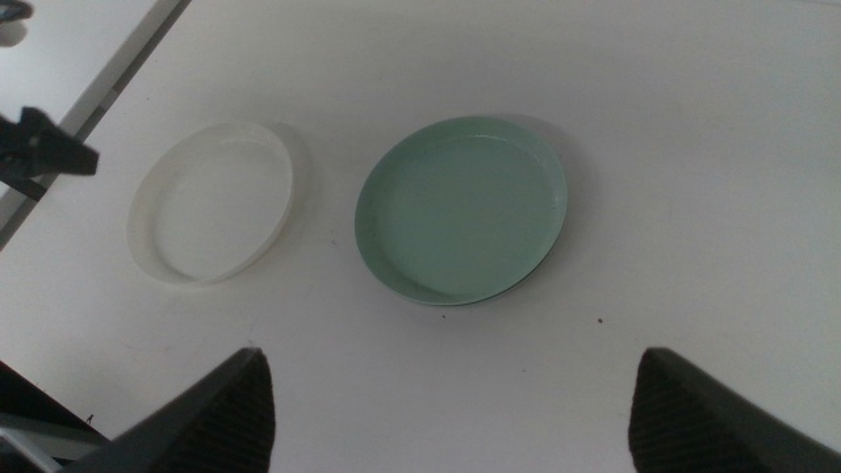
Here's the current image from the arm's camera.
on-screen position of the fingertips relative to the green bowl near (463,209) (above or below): Below.
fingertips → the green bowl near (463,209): 412 mm.
